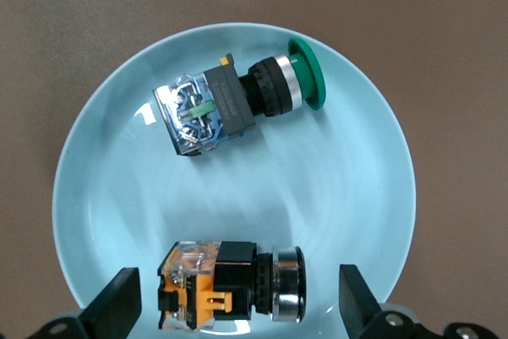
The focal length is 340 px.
1. Which is closer to the end-of-arm tool, the light blue plate located at (x=347, y=185) or the orange switch located at (x=230, y=288)?
The orange switch.
